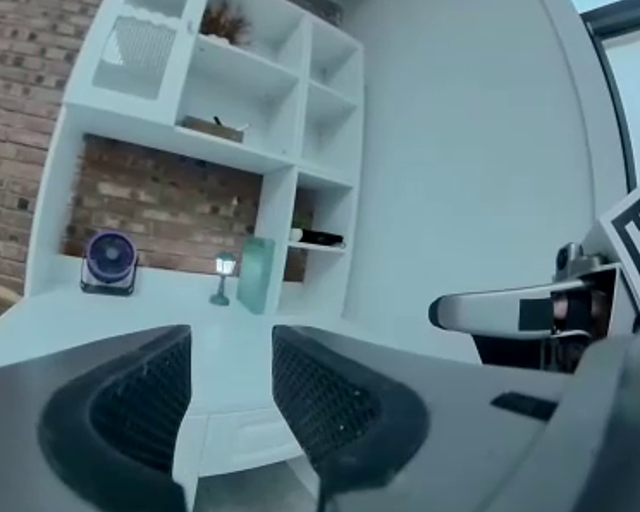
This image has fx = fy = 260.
### From the camera's point of view, is the surface at (x=315, y=182) or the surface at (x=76, y=339) farther away?
A: the surface at (x=76, y=339) B: the surface at (x=315, y=182)
B: the surface at (x=315, y=182)

### I want to know how far the surface at (x=326, y=346) is from the camera.
A: 23 cm B: 6 cm C: 14 cm D: 9 cm
D: 9 cm

### Which would the camera see as farther away: the surface at (x=226, y=184) or the surface at (x=178, y=9)?
A: the surface at (x=226, y=184) B: the surface at (x=178, y=9)
A: the surface at (x=226, y=184)

### Am I right that the surface at (x=288, y=43) is closer to the camera than the surface at (x=183, y=67), or not?
A: Yes B: No
B: No

